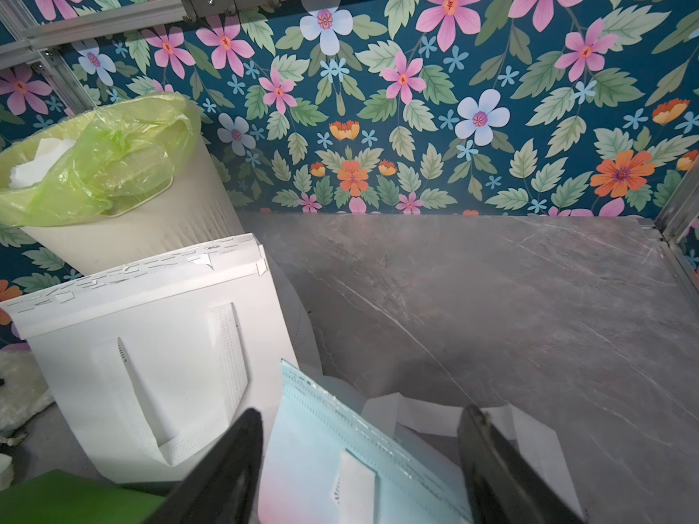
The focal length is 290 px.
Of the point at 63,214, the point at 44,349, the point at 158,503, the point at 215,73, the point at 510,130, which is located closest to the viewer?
the point at 158,503

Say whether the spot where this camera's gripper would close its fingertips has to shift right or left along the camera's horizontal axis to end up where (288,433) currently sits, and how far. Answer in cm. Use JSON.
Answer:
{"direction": "left", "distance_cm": 4.2}

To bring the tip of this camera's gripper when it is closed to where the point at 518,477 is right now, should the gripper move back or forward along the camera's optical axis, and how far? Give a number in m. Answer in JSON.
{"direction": "back", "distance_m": 0.030}

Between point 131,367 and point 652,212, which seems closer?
point 131,367

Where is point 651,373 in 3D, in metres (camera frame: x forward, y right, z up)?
(0.365, 0.377, -0.130)

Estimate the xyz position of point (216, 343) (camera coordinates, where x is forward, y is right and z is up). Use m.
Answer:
(0.291, -0.130, -0.075)

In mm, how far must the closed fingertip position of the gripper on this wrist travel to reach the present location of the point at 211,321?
238

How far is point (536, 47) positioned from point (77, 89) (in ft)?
2.953

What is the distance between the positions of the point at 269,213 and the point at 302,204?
0.302 ft

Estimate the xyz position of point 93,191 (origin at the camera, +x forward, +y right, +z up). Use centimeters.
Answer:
(31.2, -27.2, 7.0)

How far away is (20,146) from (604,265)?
0.903m

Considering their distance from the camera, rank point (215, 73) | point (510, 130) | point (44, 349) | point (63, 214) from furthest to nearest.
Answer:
point (215, 73), point (510, 130), point (63, 214), point (44, 349)

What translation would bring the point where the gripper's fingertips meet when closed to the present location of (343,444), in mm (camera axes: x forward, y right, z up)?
(76, -5, -50)

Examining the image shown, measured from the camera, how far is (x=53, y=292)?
0.270m

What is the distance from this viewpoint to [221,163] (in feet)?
2.321

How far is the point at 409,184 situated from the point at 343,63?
244 mm

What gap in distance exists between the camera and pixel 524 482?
65 millimetres

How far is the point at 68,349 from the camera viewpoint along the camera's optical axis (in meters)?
0.279

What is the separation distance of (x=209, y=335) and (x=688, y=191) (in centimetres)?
73.4

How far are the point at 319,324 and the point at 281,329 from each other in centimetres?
20.6

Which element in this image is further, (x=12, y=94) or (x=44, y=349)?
(x=12, y=94)

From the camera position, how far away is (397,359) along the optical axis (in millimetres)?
436

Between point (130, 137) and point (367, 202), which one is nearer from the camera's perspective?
point (130, 137)

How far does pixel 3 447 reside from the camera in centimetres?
44.6

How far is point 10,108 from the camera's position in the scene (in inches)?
22.36

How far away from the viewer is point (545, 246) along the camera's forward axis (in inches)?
20.60

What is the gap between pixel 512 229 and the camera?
22.29 inches
